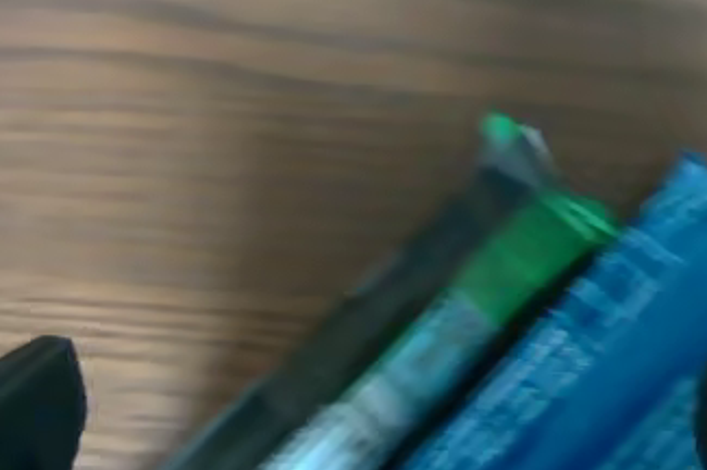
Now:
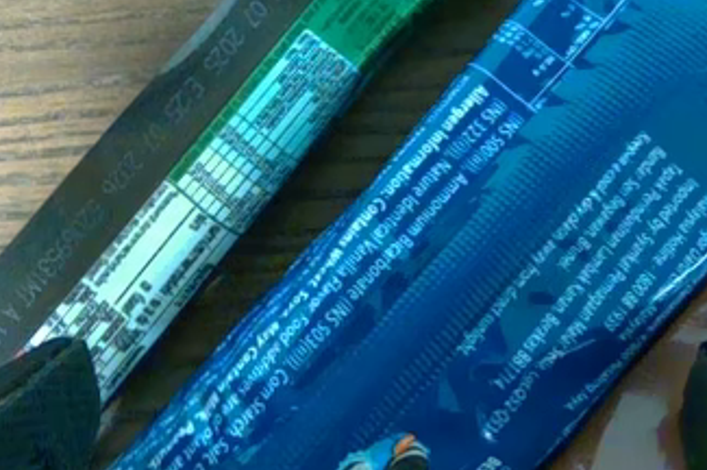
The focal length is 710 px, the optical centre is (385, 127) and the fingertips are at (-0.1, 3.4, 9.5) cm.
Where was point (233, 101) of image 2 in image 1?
[394, 347]
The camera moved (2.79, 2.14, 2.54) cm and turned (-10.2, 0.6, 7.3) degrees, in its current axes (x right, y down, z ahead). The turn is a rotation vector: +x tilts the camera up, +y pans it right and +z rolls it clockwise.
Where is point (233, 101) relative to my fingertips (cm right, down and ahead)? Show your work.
Same point in image 1: (394, 347)
Lens distortion: small
Corrected for the turn = (394, 347) rotated by (10.2, -0.6, -7.3) degrees = (405, 212)
Disparity in x = 405 − 233 = 172 px
Pixels from centre = 405 − 385 = 20 px
Depth = (focal length × move right − pixels from centre × move ahead) ÷ disparity = (710 × 2.79 − 20 × 2.54) ÷ 172 = (1980.9 − 50.8) ÷ 172 = 1930.1 ÷ 172 = 11.2 cm
Right of the camera = (x − centre x) × depth ÷ focal length = (233 − 385) × 11.2 ÷ 710 = -2.4 cm
Down from the camera = (y − centre y) × depth ÷ focal length = (101 − 127) × 11.2 ÷ 710 = -0.4 cm
Offset = (right, down, depth) − fingertips = (-2.4, -0.4, 11.2) − (-0.1, 3.4, 9.5) = (-2.3, -3.8, 1.7) cm
Between the fingers? no
